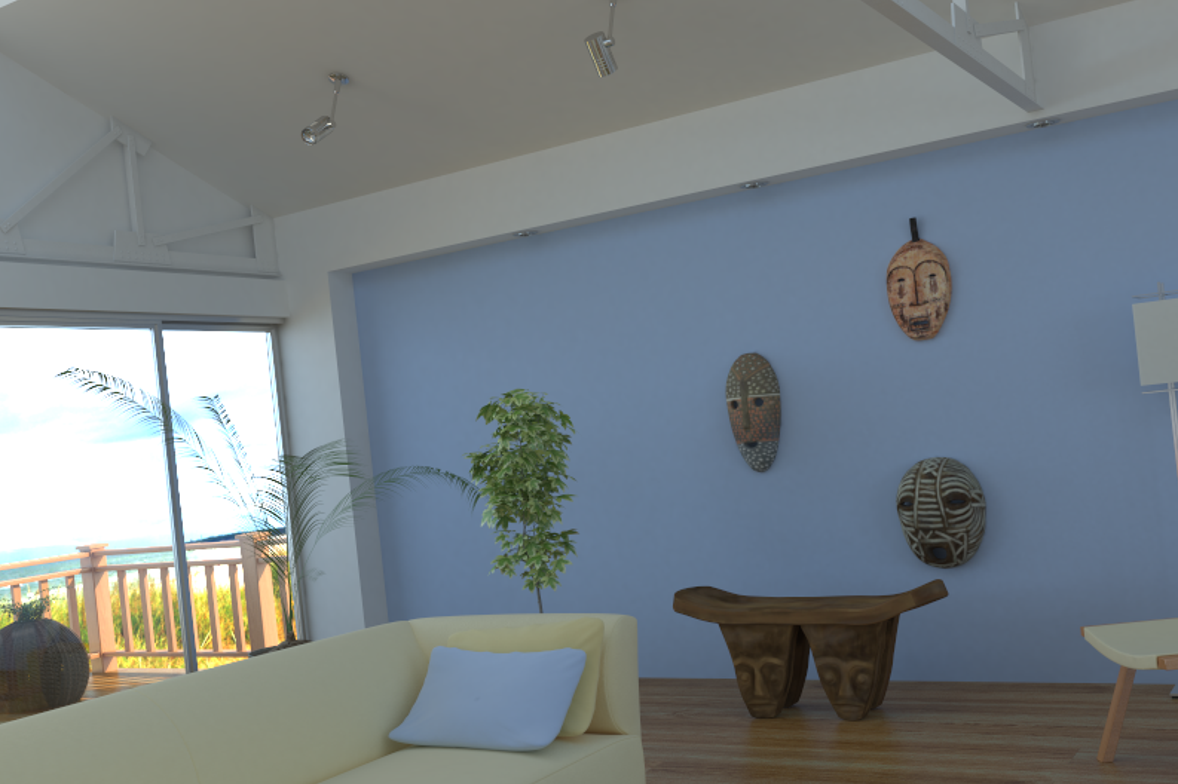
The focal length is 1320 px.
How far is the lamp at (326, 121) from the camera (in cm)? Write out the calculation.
Edges: (345, 74), (309, 145)
Physical size ≈ 35.1 cm
Apparent size = √((345 - 309)² + (145 - 74)²) = 80 px
Depth = focal length · physical size / apparent size = 1320 · 35.1 / 80 = 579.1 cm
